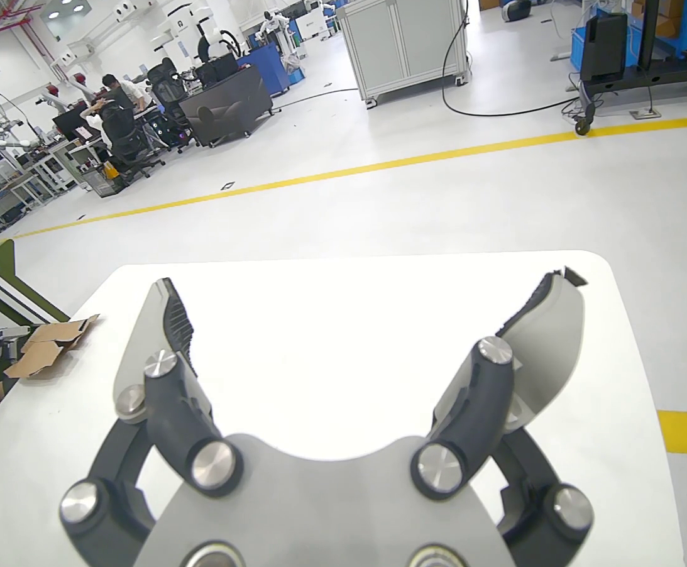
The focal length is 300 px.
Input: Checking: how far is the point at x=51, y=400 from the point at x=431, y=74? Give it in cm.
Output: About 307.6 cm.
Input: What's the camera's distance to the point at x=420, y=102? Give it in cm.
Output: 245.8 cm, roughly.
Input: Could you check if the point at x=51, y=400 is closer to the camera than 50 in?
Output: Yes.
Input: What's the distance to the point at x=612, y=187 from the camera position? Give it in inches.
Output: I'd estimate 46.2 in.
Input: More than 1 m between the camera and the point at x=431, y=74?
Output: Yes.
